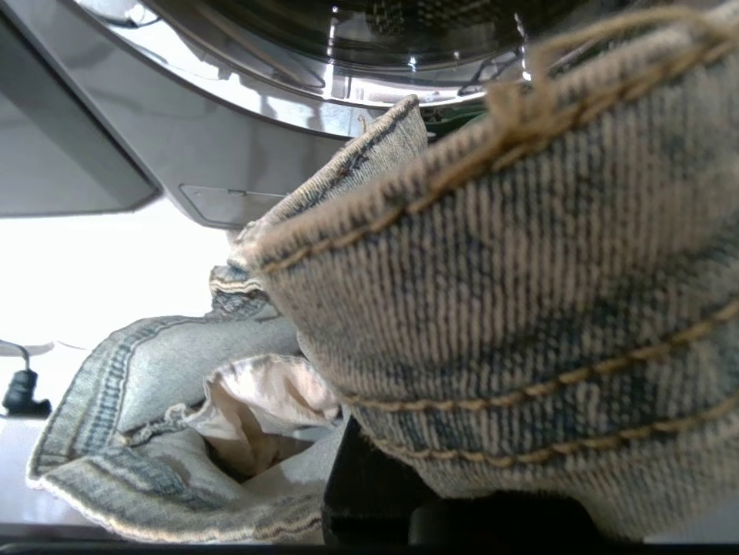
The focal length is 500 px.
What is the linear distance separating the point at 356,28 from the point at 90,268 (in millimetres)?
624

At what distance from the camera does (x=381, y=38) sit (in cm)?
42.1

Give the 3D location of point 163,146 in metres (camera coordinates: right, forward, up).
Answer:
(-0.239, 0.617, 0.153)

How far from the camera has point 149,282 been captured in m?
0.820

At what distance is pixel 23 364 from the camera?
778 mm

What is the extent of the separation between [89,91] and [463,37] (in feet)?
1.249

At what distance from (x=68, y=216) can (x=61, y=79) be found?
1.024ft

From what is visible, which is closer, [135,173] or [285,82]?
[285,82]

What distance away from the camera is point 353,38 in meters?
0.424

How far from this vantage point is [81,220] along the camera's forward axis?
0.860 metres

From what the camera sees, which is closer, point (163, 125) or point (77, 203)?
point (163, 125)

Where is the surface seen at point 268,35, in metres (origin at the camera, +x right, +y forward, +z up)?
(-0.082, 0.428, 0.200)

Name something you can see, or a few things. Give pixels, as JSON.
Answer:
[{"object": "jeans", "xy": [574, 294]}]

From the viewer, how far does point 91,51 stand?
18.70 inches

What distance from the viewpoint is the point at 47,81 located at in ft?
1.938

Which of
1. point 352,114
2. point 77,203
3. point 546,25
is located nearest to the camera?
point 546,25

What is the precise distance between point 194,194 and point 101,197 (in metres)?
0.175

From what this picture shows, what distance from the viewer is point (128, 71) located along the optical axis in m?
0.493
